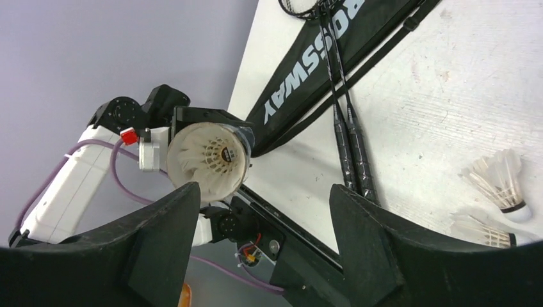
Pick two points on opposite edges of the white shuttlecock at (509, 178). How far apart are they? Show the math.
True span ≈ 5.5 cm
Edges: (490, 200), (520, 166)
Span in the image = sqrt((520 - 490)^2 + (200 - 166)^2) = 45 px
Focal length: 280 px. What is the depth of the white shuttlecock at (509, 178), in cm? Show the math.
Distance = focal length * true span / span in the image = 280 * 5.5 / 45 = 34.2 cm
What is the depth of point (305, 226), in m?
0.58
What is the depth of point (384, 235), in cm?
7.9
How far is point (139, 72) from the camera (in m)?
0.68
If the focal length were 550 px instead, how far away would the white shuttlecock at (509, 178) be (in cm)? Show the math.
Distance = focal length * true span / span in the image = 550 * 5.5 / 45 = 67.2 cm
